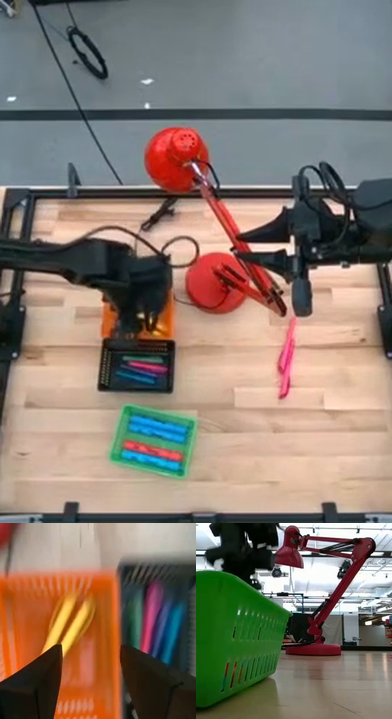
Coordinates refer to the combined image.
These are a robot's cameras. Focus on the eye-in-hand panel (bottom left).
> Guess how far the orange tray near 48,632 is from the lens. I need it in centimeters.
19.0
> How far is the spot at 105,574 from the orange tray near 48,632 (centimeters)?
9.1
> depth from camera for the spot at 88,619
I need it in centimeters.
19.9
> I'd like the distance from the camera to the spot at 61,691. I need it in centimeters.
20.3
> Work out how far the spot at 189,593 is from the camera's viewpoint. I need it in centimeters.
21.7
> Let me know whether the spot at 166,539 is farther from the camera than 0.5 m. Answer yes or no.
no
